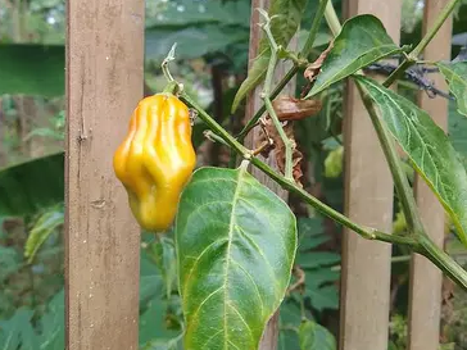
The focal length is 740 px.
Which one is farther, camera-wise: point (105, 233) or the green leaf at pixel (230, 281)?
Point (105, 233) lies farther out.
The green leaf at pixel (230, 281) to the ripening chili fruit at pixel (157, 159), how far? (in cm)
My estimate is 4.8 centimeters.
Any idea how far point (80, 44) is from point (252, 330)? (in cm)
It comes to 17.3 centimeters.
Distance of point (252, 330) from the lens? (in cm)
Somewhere near 24.0 centimeters.
What's the camera's distance to the ripening chili fruit at pixel (157, 159)? (in cm)
Estimated at 25.9 centimeters.
How much distance lies between point (105, 233) and point (81, 153), point to point? (in cm)
It's about 4.5 centimeters.
